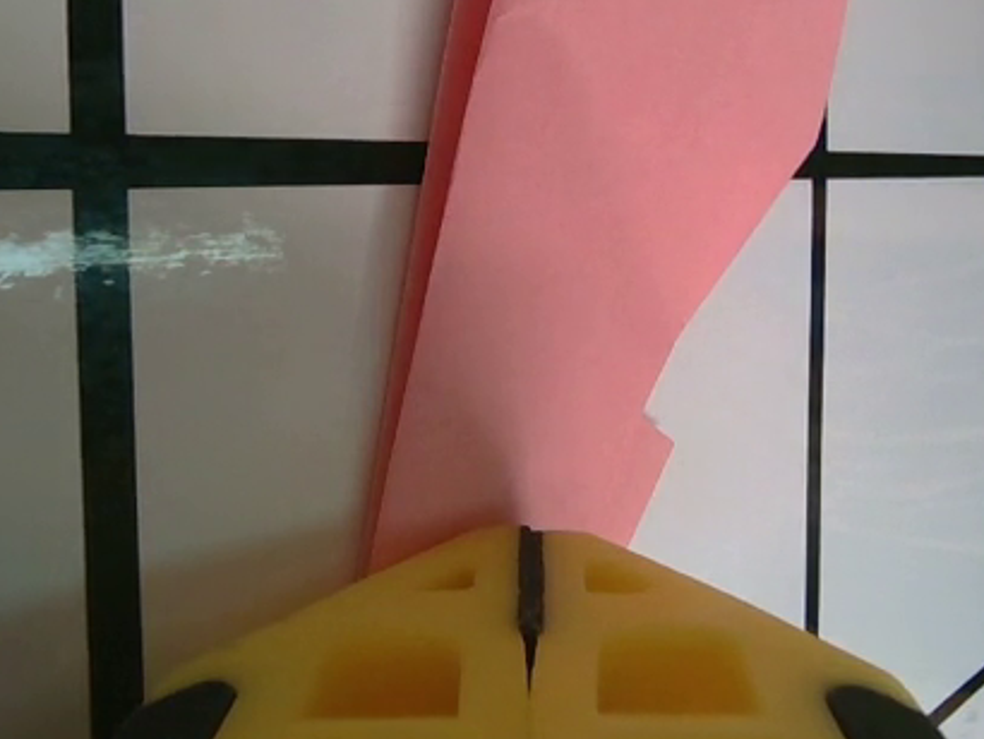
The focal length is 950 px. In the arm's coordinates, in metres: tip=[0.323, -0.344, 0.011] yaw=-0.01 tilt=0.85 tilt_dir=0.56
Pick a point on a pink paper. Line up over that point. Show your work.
Pink paper: pixel (656, 53)
Spot straight below the gripper: (497, 565)
Error right in the image ≈ 0.022 m
Error up in the image ≈ 0.054 m
Image right, in the arm's axes = (cos(yaw), sin(yaw)) = (cos(-0.01), sin(-0.01)) = (1.000, -0.010)
Image up, in the arm's axes = (-sin(yaw), cos(yaw)) = (0.010, 1.000)
Move = error right * image right + error up * image up = 0.022 * (1.000, -0.010) + 0.054 * (0.010, 1.000) = (0.023, 0.054) m
Target = tip + move = (0.323, -0.344) + (0.023, 0.054) = (0.346, -0.290) m
Length of the move = sqrt(0.023^2 + 0.054^2) = 0.059 m
Already lined up (within 0.02 m)? 0.059 >= 0.02, so no
